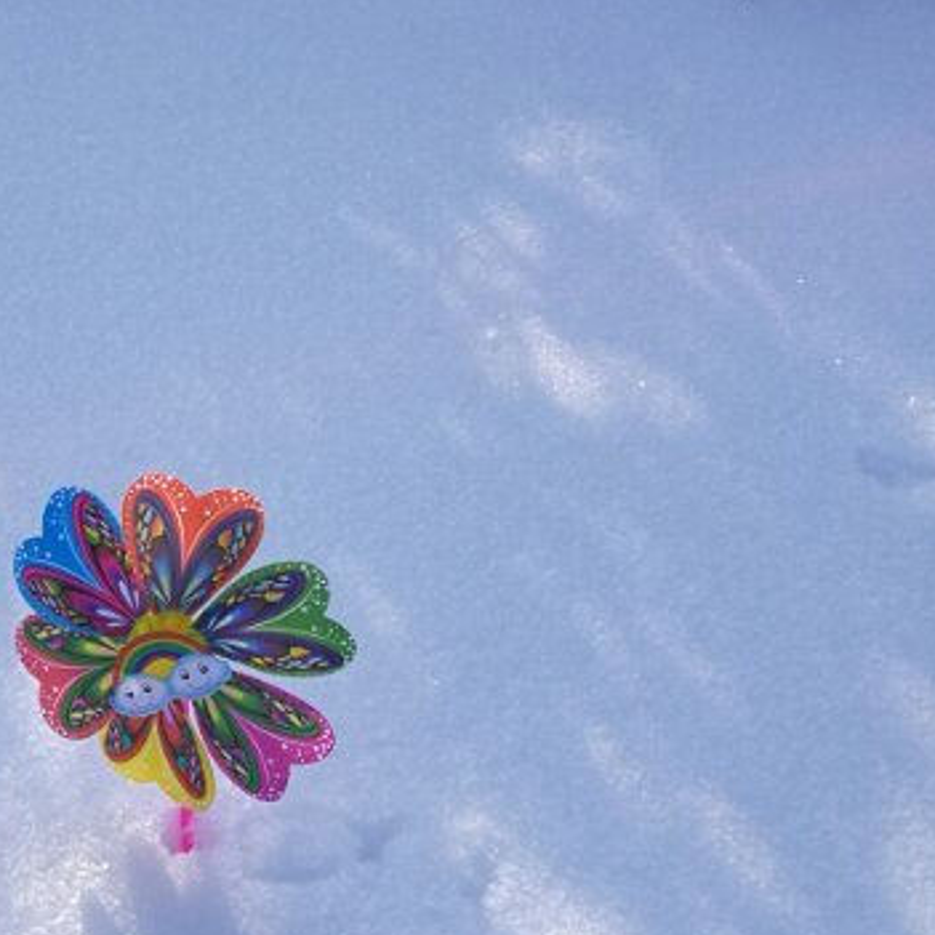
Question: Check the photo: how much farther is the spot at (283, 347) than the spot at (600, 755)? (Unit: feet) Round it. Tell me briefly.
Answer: Just about 1 foot.

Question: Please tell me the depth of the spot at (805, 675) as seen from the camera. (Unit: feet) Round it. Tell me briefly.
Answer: Around 5 feet.

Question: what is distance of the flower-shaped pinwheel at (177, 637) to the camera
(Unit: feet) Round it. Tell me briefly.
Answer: Maybe 4 feet.

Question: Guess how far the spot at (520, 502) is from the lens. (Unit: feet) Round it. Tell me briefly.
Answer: Depth: 5 feet.

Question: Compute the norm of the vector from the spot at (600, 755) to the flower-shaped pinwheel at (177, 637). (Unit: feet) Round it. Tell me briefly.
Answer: About 1 foot.

